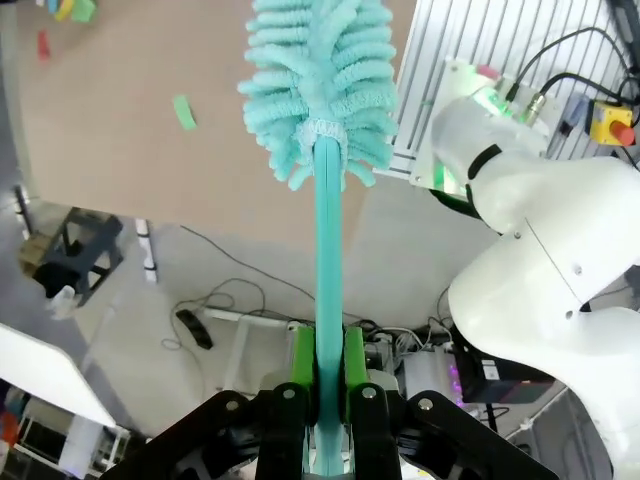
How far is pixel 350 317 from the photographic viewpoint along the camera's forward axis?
6.513ft

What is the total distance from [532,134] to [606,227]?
1.002ft

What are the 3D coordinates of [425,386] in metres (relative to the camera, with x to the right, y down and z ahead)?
(0.562, 0.780, 1.874)

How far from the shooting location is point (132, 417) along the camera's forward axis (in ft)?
11.208

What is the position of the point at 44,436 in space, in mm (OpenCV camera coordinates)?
(-4730, 3206, 4162)

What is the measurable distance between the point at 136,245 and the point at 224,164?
60.35 inches

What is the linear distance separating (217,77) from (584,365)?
1.730ft

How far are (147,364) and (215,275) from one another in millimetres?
1349

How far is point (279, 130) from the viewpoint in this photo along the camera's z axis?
5.44 inches

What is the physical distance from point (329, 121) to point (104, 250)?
6.068 ft

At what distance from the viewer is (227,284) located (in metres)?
1.904

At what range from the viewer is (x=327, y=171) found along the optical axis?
12.7cm

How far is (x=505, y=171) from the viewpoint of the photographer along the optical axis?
0.375 metres

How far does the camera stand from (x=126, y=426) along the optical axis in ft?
12.056

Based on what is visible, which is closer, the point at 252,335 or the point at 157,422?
the point at 252,335

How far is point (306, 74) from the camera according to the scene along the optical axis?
0.126 m

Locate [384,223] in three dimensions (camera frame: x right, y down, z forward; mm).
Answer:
(263, -101, 1582)

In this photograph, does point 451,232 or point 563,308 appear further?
point 451,232

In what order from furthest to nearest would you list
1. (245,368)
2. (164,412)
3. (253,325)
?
1. (164,412)
2. (245,368)
3. (253,325)

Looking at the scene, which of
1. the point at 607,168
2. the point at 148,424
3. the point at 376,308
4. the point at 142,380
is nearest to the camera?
the point at 607,168

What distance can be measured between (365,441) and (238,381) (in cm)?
274.5

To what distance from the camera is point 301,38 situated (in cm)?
12.9

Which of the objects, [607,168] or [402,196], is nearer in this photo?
[607,168]
